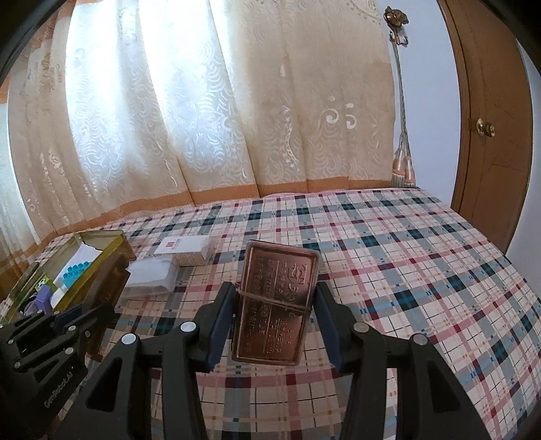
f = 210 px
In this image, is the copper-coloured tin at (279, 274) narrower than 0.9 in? Nope.
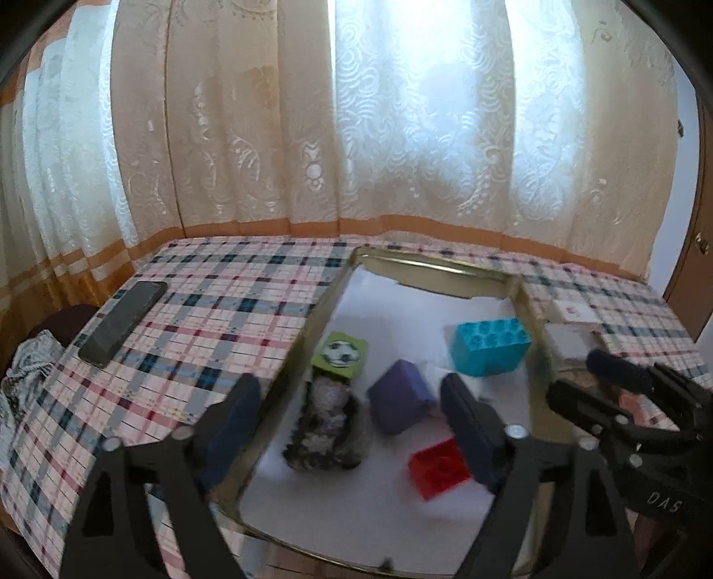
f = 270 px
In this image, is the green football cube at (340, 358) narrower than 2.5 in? Yep.
